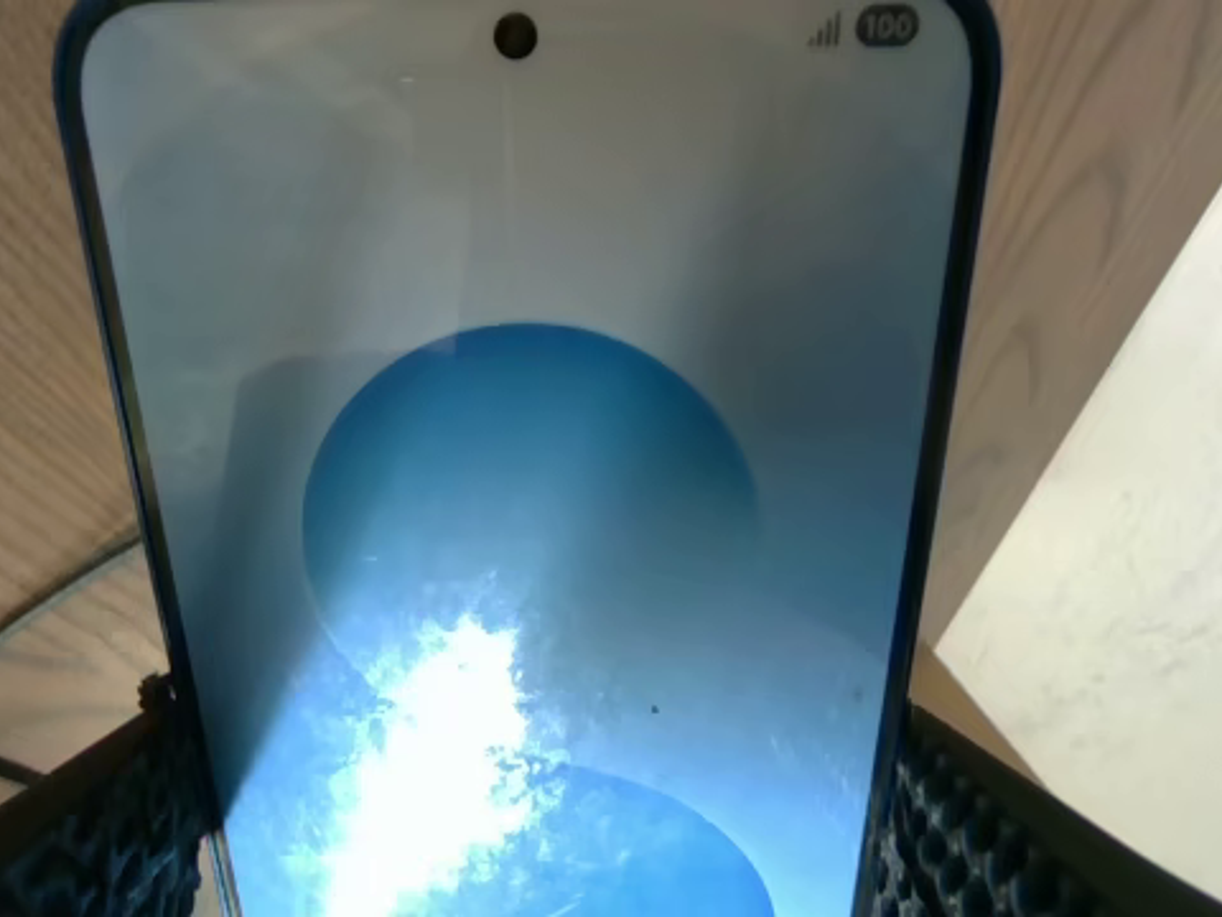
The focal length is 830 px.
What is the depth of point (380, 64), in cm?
6.5
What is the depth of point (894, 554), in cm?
7.8
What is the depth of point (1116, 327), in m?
0.474
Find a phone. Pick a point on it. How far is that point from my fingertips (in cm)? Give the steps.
Where the fingertips would meet: at (538, 752), depth ≈ 9.5 cm
Phone: at (530, 253), depth ≈ 7.0 cm
Ahead = object depth - fingertip depth = 7.0 - 9.5 = -2.5 cm
Right of the fingertips ≈ 0.0 cm
Down from the fingertips ≈ -5.1 cm
Distance = √(ahead² + right² + down²) = √((-2.5)² + 0.0² + (-5.1)²) = 5.7 cm
